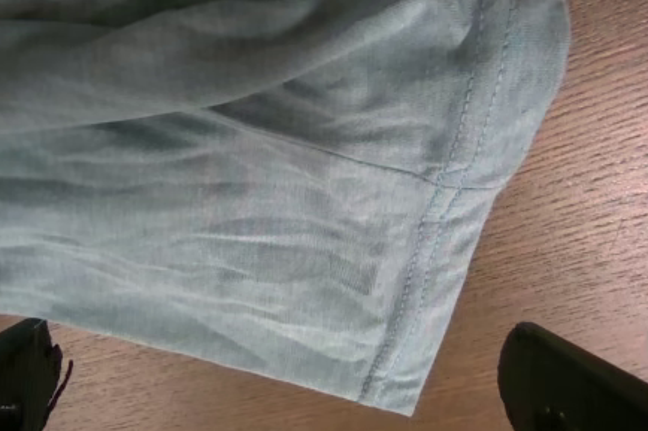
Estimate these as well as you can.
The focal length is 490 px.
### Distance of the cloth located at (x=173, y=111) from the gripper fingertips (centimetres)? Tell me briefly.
9.0 centimeters in a straight line.

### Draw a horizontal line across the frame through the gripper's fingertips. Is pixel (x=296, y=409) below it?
Yes.

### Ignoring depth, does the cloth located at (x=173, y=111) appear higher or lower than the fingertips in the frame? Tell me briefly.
The cloth located at (x=173, y=111) is higher in the frame.

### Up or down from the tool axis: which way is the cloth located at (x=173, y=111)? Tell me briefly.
You'd move up.

